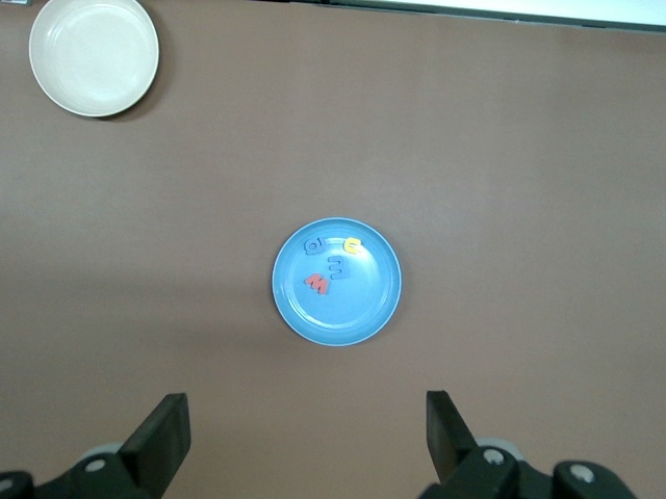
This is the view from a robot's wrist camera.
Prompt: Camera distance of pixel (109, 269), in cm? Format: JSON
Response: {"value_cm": 64.0}

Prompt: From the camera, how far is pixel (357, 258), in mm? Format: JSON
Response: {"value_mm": 631}

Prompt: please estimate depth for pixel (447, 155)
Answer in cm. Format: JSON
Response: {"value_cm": 63.0}

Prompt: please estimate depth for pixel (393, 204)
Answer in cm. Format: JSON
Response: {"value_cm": 63.3}

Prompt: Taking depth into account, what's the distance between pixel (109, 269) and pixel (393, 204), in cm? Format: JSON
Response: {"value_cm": 46.4}

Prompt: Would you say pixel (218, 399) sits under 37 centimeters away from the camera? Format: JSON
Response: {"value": false}

